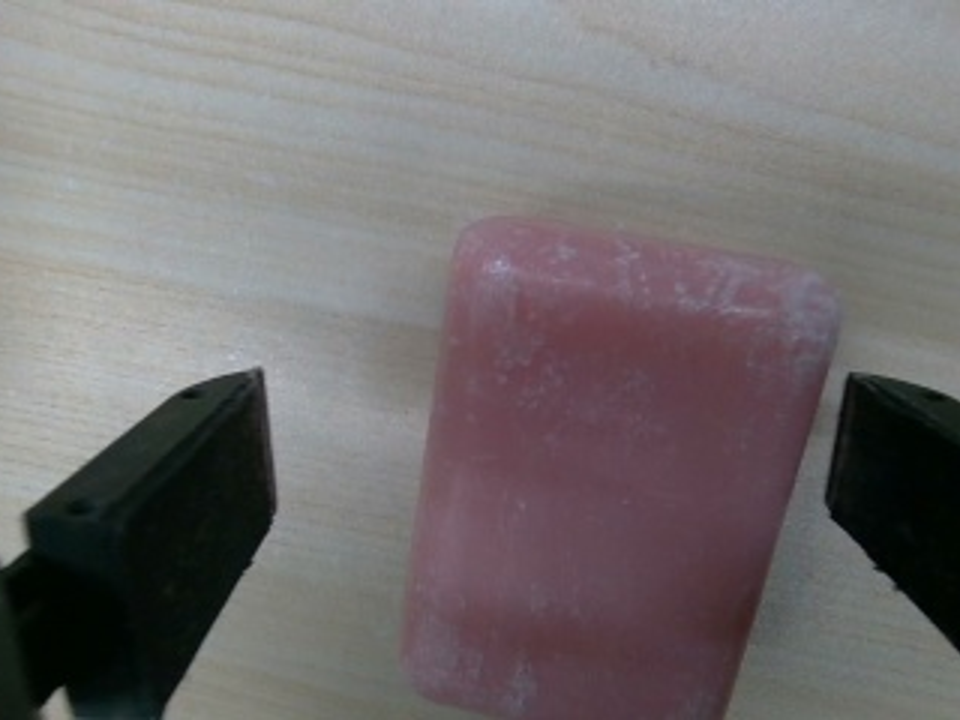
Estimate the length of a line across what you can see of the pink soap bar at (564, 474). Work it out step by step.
Actual span ≈ 5.1 cm
Endpoints: (428, 455), (784, 507)
Span in the image = sqrt((784 - 428)^2 + (507 - 455)^2) = 360 px
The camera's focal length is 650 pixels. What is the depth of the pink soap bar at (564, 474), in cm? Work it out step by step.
Depth = focal length * actual span / span in the image = 650 * 5.1 / 360 = 9.2 cm
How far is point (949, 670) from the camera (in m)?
0.120
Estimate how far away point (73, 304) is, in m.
0.126
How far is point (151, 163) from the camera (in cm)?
11.8
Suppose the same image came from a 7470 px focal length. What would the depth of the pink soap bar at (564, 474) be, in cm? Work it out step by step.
Depth = focal length * actual span / span in the image = 7470 * 5.1 / 360 = 105.8 cm
